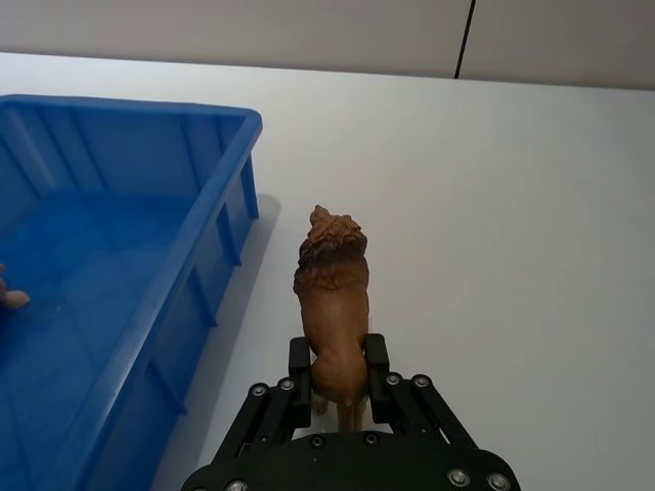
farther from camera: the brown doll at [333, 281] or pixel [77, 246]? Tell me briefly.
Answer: pixel [77, 246]
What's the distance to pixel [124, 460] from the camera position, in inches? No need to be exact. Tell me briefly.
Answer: About 5 inches.
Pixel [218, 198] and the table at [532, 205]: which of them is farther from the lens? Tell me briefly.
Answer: The table at [532, 205] is further away.
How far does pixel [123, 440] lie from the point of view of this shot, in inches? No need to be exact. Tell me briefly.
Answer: 5 inches from the camera.
